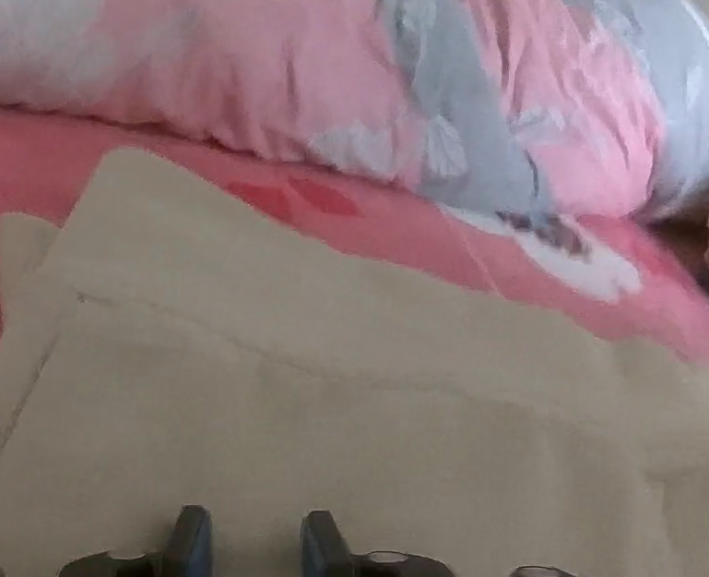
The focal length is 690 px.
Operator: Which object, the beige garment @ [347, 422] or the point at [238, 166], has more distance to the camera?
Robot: When the beige garment @ [347, 422] and the point at [238, 166] are compared by camera distance, the farther is the point at [238, 166].
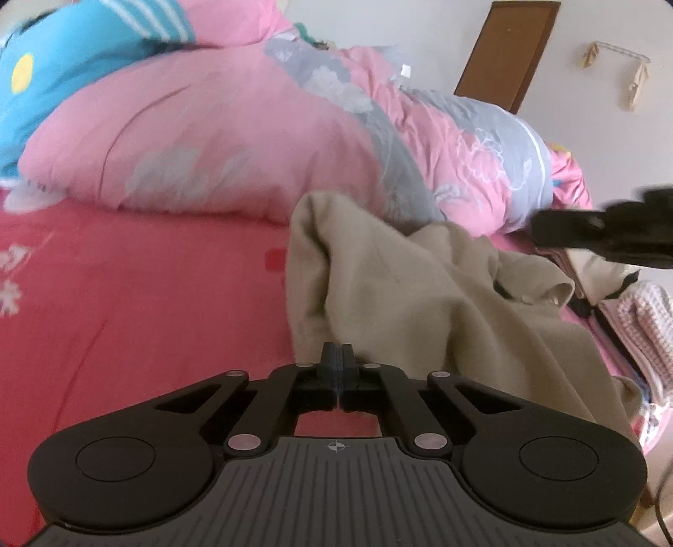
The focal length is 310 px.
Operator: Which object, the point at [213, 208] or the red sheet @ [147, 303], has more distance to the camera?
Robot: When the point at [213, 208] and the red sheet @ [147, 303] are compared by camera distance, the farther is the point at [213, 208].
